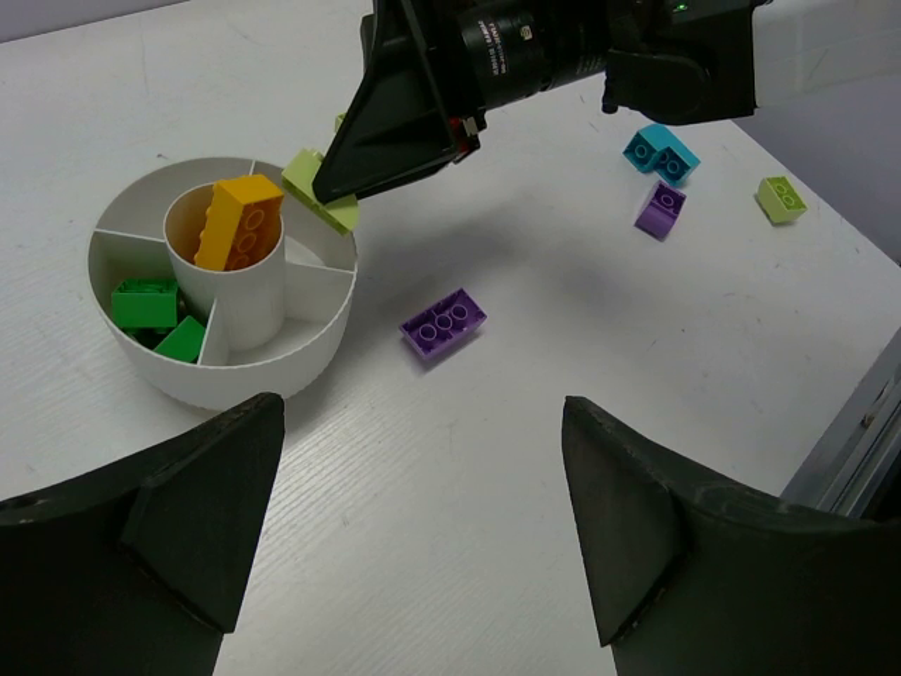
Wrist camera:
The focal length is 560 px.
The cyan brick at (660,152): how long?
7.1 centimetres
The dish or the small purple brick at (660,210): which one is farther away from the camera?
The small purple brick
Before I do anything, I need to know how wide the lime green brick at (782,199) is.
4.1 centimetres
How far off is the small purple brick at (660,210) from the cyan brick at (660,152)?
7.6 centimetres
Need to know the nearer one: the wedge or the cyan brick at (660,152).
The wedge
